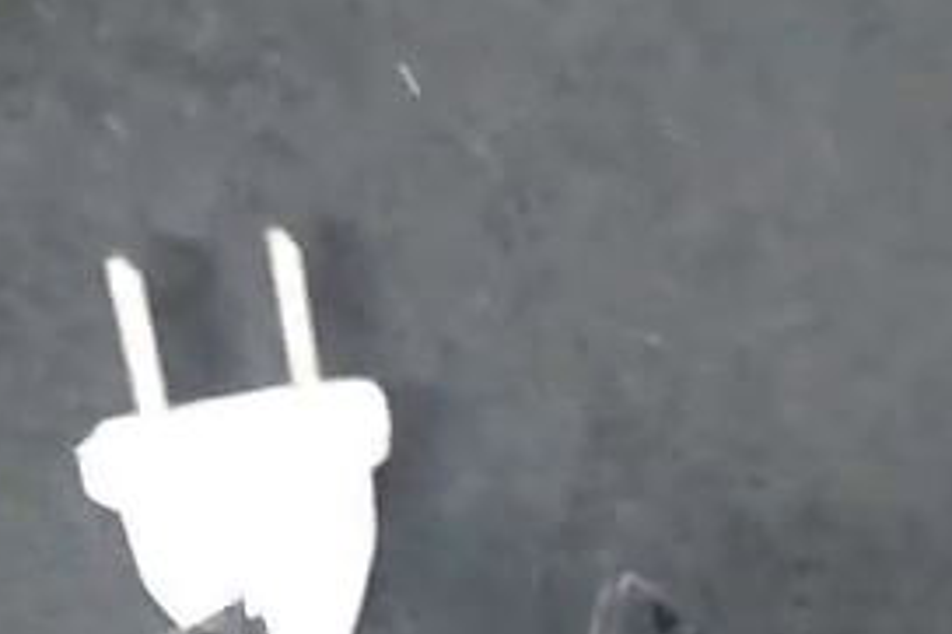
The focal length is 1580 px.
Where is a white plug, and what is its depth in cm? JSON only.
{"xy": [243, 492], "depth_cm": 12.9}
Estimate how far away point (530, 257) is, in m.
0.135
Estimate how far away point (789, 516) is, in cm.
14.3
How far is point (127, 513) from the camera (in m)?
0.134
